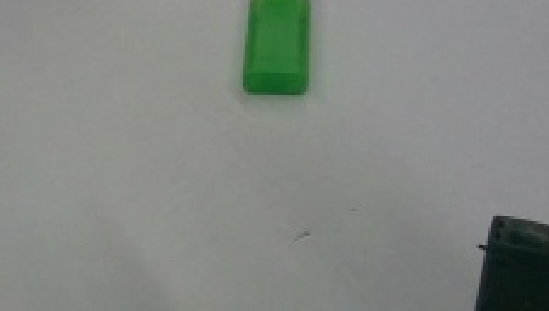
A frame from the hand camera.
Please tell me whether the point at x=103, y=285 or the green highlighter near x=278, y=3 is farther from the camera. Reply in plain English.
The green highlighter near x=278, y=3 is further away.
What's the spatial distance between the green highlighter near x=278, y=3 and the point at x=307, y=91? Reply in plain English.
approx 3.7 centimetres
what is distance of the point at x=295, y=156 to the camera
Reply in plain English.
Its depth is about 19.0 centimetres.
